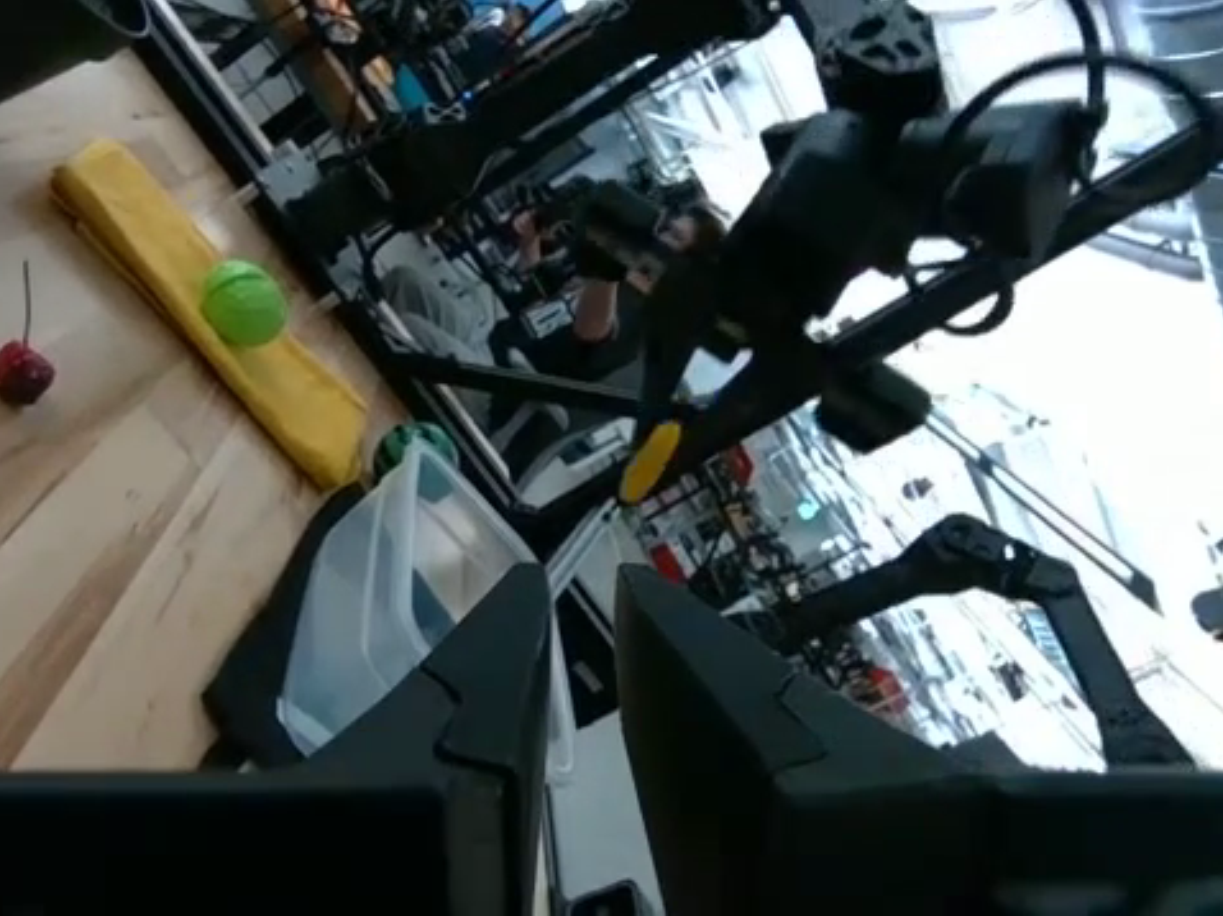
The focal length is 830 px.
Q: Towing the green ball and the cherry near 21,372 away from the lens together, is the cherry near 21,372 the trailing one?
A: yes
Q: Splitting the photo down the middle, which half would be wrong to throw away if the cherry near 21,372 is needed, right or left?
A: left
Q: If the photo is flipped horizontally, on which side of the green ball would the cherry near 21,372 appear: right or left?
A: right
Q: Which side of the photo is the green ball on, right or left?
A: left
